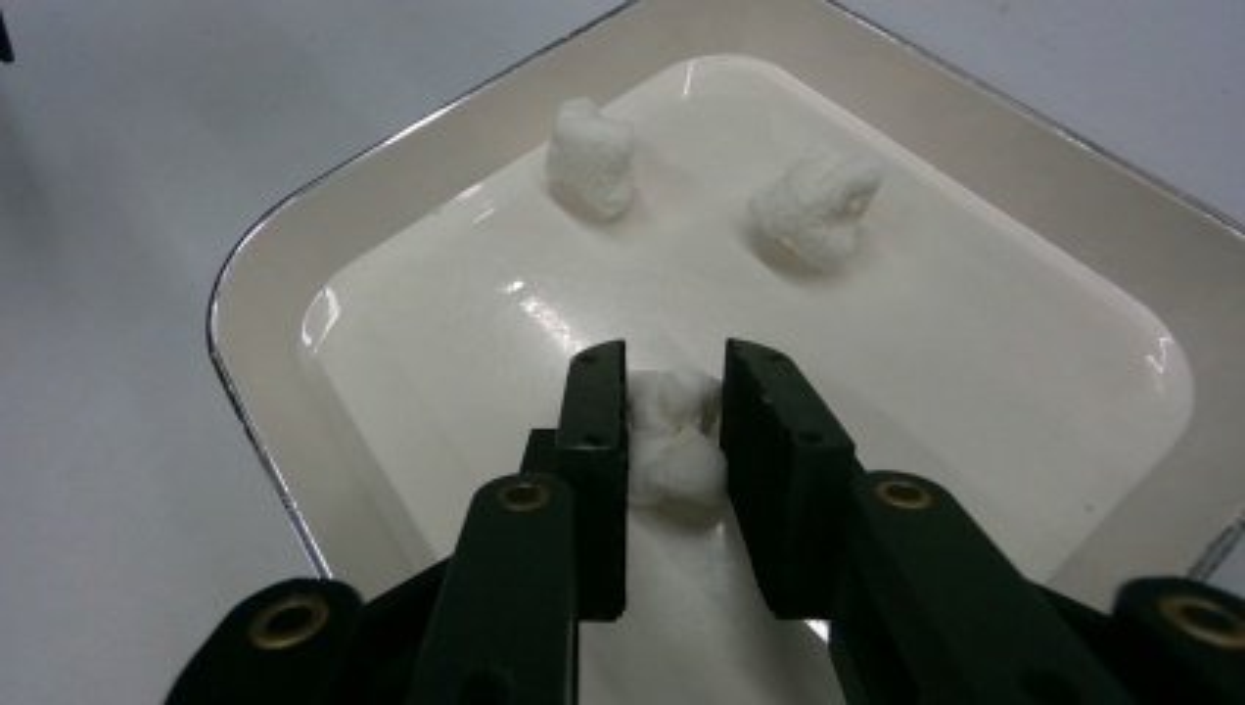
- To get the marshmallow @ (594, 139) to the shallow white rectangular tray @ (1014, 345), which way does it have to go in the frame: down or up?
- down
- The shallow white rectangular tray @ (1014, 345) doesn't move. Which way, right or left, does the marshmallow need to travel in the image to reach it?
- right
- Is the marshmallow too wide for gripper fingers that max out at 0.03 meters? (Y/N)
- N
